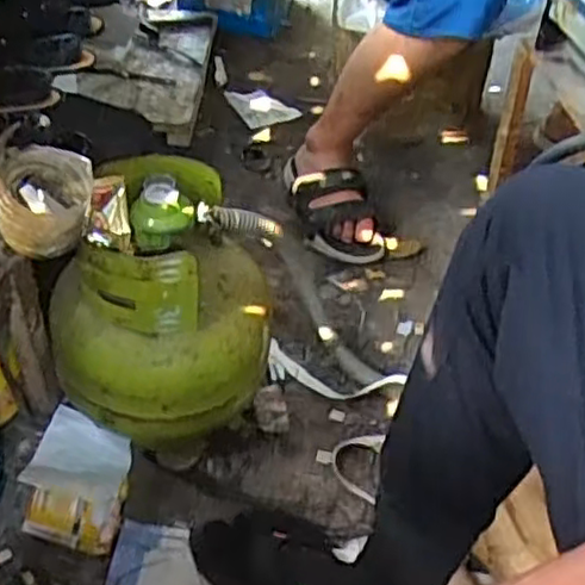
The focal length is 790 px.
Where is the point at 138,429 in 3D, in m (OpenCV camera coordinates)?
(-0.167, 0.148, 0.864)

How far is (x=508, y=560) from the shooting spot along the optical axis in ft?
2.65

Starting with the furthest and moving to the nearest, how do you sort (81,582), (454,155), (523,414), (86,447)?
(454,155) > (86,447) > (81,582) > (523,414)

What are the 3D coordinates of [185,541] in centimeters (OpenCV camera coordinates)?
(-11.5, 26.4, 86.0)

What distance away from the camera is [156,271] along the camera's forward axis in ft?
2.47

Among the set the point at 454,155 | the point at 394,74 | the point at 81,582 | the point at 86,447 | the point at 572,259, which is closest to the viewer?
the point at 572,259

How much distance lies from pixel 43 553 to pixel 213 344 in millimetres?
279

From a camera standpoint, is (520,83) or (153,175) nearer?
(153,175)

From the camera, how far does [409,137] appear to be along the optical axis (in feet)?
4.77

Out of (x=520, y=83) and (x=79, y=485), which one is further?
(x=520, y=83)

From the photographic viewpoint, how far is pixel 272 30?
159.2cm

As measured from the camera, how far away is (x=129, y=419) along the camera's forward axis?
0.85m

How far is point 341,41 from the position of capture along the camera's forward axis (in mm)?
1412

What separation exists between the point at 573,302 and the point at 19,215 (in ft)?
1.45

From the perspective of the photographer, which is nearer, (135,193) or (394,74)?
(135,193)

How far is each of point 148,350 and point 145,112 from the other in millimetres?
619

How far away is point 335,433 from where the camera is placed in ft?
3.25

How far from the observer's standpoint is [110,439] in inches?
36.46

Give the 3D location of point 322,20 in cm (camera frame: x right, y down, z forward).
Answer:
(6.0, -54.4, 155.5)

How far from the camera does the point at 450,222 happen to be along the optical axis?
132.0cm

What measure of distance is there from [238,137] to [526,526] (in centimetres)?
83.2

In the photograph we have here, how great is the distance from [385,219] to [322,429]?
412 millimetres

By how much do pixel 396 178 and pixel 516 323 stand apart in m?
0.87
